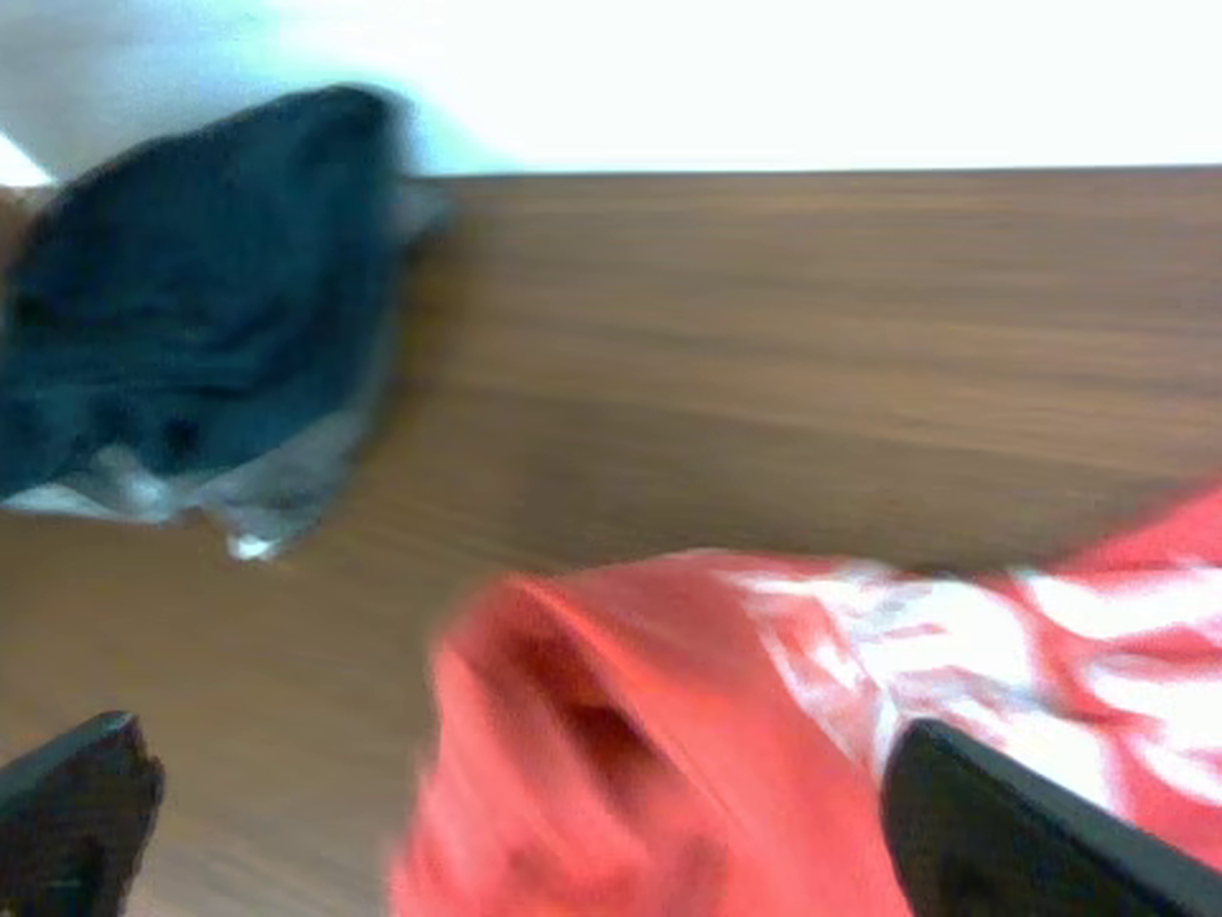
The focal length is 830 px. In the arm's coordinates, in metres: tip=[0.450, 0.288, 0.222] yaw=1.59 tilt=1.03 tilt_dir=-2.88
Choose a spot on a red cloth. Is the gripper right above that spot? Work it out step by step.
Red cloth: pixel (1172, 650)
Going straight down, the gripper lands at: (776, 898)
Gap right in the picture ≈ 0.129 m
Gap up in the picture ≈ 0.062 m
Picture right, in the arm's axes = (cos(yaw), sin(yaw)) = (cos(1.59), sin(1.59)) = (-0.019, 1.000)
Picture up, in the arm's axes = (-sin(yaw), cos(yaw)) = (-1.000, -0.019)
Move = gap right * picture right + gap up * picture up = 0.129 * (-0.019, 1.000) + 0.062 * (-1.000, -0.019) = (-0.064, 0.128) m
New position = tip + move = (0.450, 0.288) + (-0.064, 0.128) = (0.386, 0.416) m
Distance to move = sqrt((-0.064)^2 + 0.128^2) = 0.143 m
Lined up (within 0.02 m)? 0.143 >= 0.02, so no
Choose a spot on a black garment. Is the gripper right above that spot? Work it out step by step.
Black garment: pixel (199, 284)
Going straight down, the gripper lands at: (776, 898)
Gap right in the picture ≈ -0.259 m
Gap up in the picture ≈ 0.307 m
Picture right, in the arm's axes = (cos(yaw), sin(yaw)) = (cos(1.59), sin(1.59)) = (-0.019, 1.000)
Picture up, in the arm's axes = (-sin(yaw), cos(yaw)) = (-1.000, -0.019)
Move = gap right * picture right + gap up * picture up = -0.259 * (-0.019, 1.000) + 0.307 * (-1.000, -0.019) = (-0.302, -0.265) m
New position = tip + move = (0.450, 0.288) + (-0.302, -0.265) = (0.148, 0.023) m
Distance to move = sqrt((-0.302)^2 + (-0.265)^2) = 0.402 m
Lined up (within 0.02 m)? 0.402 >= 0.02, so no
